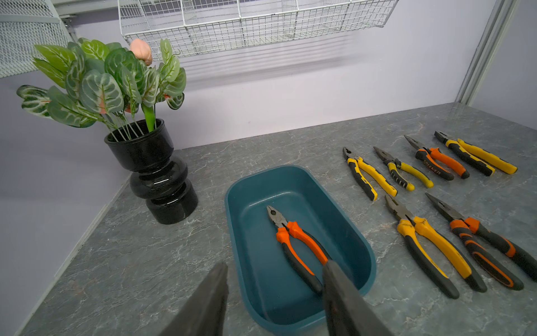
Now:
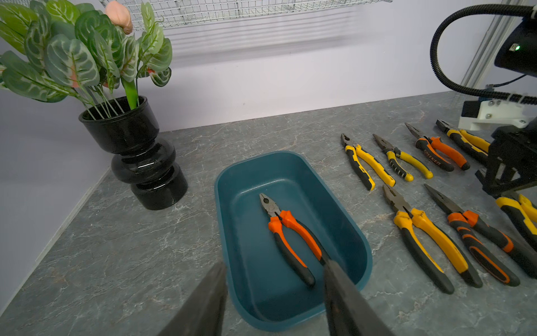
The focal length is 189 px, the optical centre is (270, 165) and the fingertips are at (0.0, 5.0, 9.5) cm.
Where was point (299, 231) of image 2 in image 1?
[306, 240]
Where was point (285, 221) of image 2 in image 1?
[292, 232]
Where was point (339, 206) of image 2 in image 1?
[343, 216]
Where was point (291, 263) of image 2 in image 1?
[299, 271]
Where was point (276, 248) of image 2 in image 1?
[284, 258]
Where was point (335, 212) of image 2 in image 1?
[339, 222]
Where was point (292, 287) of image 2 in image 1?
[301, 295]
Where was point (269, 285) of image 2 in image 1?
[279, 293]
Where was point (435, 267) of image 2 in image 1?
[439, 273]
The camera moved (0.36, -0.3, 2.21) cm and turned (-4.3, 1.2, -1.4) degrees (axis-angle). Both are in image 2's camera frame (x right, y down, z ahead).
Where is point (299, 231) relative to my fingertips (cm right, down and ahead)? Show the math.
In image 1: (306, 240)
Lens distortion: small
With the camera's turn undone = (306, 240) rotated by (4.3, -1.2, 1.4) degrees = (299, 225)
Parallax in y = 225 − 231 = -6 px, too small to triangulate
Depth ≈ 29.5 cm
Right of the camera ≈ 4.5 cm
Down from the camera ≈ 9.6 cm
Offset = (right, down, depth) − fingertips = (4.5, 9.6, 29.5) − (0.0, 5.0, 9.5) = (4.5, 4.6, 20.0) cm
Between the fingers? no
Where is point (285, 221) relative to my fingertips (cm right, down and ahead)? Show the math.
In image 1: (292, 232)
Lens distortion: small
With the camera's turn undone = (292, 232) rotated by (4.3, -1.2, 1.4) degrees = (286, 217)
Parallax in y = 217 − 221 = -4 px, too small to triangulate
Depth ≈ 30.8 cm
Right of the camera ≈ 2.4 cm
Down from the camera ≈ 8.6 cm
Offset = (right, down, depth) − fingertips = (2.4, 8.6, 30.8) − (0.0, 5.0, 9.5) = (2.4, 3.6, 21.3) cm
Between the fingers? no
